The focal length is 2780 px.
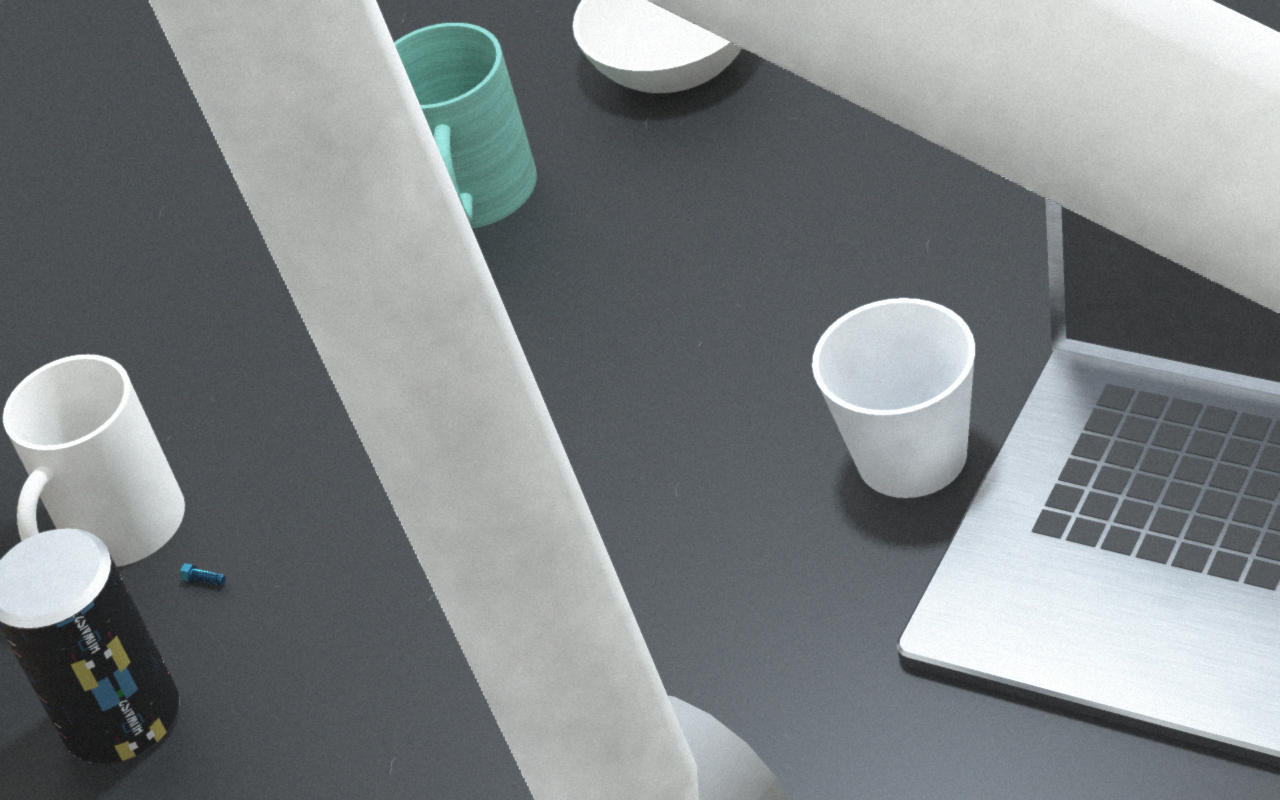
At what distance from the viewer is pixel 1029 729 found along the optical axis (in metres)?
1.373

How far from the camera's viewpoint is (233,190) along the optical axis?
179.3cm

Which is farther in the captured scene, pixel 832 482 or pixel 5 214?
pixel 5 214

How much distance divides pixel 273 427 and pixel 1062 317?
0.464m

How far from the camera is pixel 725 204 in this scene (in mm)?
1690

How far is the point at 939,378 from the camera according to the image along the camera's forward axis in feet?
4.942

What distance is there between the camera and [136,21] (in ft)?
6.385

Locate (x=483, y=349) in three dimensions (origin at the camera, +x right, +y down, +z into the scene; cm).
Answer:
(-5.7, -1.8, 101.0)

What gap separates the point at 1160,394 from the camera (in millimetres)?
1495

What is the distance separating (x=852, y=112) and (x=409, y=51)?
0.277 m

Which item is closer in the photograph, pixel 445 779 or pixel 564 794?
pixel 564 794

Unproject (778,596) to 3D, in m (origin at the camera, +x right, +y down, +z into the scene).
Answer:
(0.073, 0.104, 1.464)

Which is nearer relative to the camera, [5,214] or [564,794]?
[564,794]

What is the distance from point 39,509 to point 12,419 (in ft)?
0.320

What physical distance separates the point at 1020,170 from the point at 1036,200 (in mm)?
869

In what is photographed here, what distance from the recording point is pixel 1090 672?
1375 mm

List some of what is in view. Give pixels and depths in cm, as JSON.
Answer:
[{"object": "bowl", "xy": [649, 46], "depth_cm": 180.6}, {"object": "mug", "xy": [473, 119], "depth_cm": 166.5}]

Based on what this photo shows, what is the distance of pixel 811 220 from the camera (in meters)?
1.665
